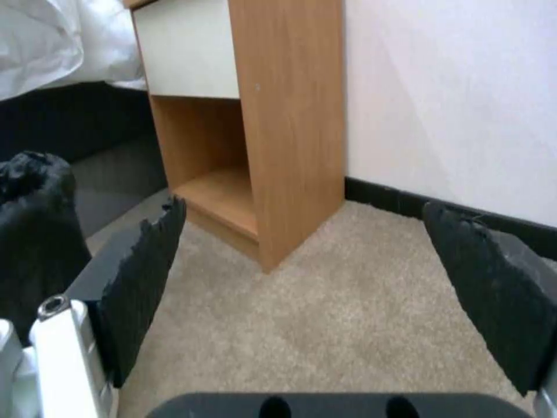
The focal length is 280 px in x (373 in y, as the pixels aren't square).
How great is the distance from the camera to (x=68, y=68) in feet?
2.019

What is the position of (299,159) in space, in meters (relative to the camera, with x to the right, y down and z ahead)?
(0.044, -0.082, 0.617)

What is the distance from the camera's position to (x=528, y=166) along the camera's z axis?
50.4cm

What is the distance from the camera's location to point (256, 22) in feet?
1.574

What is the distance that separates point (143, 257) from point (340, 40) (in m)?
0.672

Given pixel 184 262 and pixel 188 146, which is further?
pixel 188 146

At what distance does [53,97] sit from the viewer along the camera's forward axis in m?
0.651

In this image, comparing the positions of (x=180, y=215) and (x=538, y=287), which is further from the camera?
(x=180, y=215)

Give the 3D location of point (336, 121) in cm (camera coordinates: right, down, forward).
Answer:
(14.3, -16.5, 69.7)

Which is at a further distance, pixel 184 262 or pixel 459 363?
pixel 184 262

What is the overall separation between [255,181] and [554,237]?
1.800ft

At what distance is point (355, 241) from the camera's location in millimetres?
641

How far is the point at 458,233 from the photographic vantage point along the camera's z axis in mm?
97

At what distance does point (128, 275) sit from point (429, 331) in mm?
470

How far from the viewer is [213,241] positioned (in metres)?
0.709

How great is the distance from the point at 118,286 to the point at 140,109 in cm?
85.1

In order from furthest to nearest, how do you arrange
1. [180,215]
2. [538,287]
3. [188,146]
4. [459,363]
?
[188,146]
[459,363]
[180,215]
[538,287]

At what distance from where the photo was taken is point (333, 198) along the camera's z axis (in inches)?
29.26

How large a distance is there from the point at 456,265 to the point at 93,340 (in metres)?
0.112

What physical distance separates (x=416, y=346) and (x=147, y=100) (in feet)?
2.661

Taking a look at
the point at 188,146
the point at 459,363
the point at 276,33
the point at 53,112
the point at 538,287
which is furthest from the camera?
the point at 188,146

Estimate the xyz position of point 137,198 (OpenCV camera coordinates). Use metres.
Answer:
(-0.478, -0.028, 0.951)

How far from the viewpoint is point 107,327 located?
0.070m
